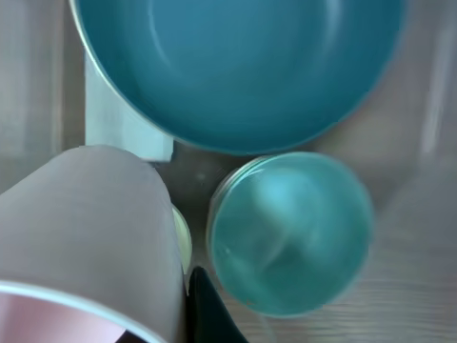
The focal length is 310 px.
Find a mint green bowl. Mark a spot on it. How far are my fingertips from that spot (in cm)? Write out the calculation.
Where the fingertips would meet: at (183, 281), depth ≈ 9.5 cm
Mint green bowl: at (292, 214), depth ≈ 27.3 cm
Forward = object depth − fingertip depth = 27.3 − 9.5 = 17.8 cm
Right of the fingertips ≈ 9.5 cm
Down from the fingertips ≈ 0.4 cm
Distance = √(forward² + right² + down²) = √(17.8² + 9.5² + 0.4²) = 20.2 cm
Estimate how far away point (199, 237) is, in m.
0.281
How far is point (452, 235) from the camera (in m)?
0.322
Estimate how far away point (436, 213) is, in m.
0.316
